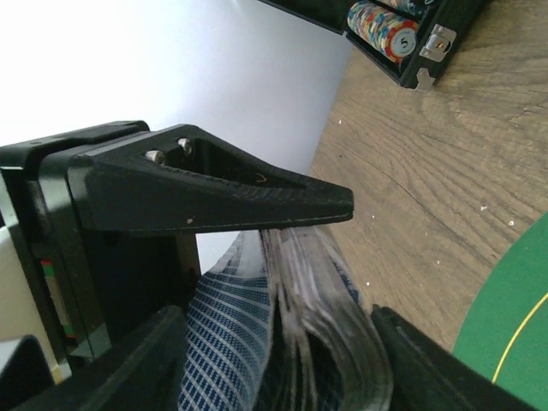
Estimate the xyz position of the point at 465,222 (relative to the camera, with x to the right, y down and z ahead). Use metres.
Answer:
(0.161, 0.014, 0.276)

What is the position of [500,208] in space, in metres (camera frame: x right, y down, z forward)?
(0.171, 0.002, 0.248)

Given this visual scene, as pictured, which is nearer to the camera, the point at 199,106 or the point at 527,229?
the point at 527,229

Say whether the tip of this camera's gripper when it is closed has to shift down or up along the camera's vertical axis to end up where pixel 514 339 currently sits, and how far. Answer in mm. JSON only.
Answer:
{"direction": "down", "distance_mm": 56}

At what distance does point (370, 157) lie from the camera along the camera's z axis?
1.403ft

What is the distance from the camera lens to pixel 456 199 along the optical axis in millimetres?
288

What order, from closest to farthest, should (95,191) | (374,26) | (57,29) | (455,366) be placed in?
(455,366) < (95,191) < (374,26) < (57,29)

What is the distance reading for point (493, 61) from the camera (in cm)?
27.4

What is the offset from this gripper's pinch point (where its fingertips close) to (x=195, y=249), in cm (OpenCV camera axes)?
(-3.9, -1.3, 6.7)

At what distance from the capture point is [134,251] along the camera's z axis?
117mm

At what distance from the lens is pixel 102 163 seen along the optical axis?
0.278 ft

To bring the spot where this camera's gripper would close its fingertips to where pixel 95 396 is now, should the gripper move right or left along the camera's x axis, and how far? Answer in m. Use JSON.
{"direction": "left", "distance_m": 0.030}

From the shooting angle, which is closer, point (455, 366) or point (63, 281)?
point (455, 366)

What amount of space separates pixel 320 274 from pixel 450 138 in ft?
0.931

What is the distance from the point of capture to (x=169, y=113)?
0.589 m

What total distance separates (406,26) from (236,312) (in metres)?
0.343

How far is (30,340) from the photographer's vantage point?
8.4 centimetres

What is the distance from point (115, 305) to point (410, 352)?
8.8cm

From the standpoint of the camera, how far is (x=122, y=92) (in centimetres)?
55.9

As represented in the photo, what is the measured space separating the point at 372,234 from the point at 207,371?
33.3 cm

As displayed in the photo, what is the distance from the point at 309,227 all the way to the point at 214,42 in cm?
53.5

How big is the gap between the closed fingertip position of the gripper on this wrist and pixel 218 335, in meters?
0.020

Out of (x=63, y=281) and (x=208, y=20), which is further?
(x=208, y=20)

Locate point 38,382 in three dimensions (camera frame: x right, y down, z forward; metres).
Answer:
(-0.060, 0.045, 0.084)

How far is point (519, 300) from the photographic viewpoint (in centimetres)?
22.3

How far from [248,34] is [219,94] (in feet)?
0.359

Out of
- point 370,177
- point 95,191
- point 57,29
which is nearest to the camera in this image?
point 95,191
